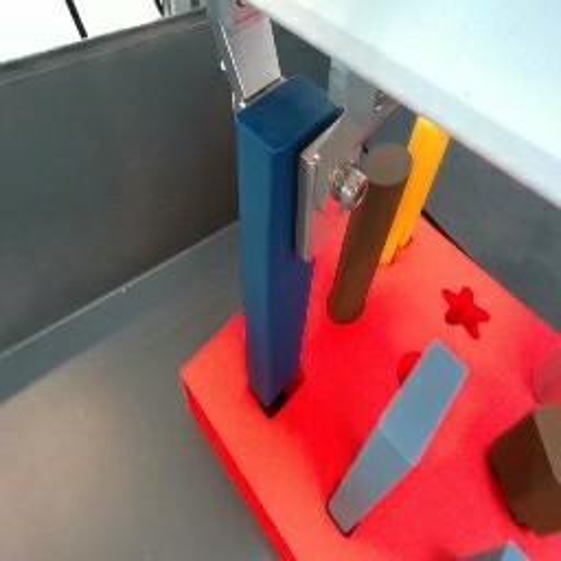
From the viewpoint of this photo, pixel column 378, row 244 is 8.1 inches away.
From the camera's viewpoint, the closer of pixel column 55, row 264 and pixel column 478, row 169 is pixel column 55, row 264.
From the lens, pixel column 189, row 55 is about 10.9 inches away.
Relative to the camera, pixel column 463, row 327 sits at a depth of 10.3 inches.
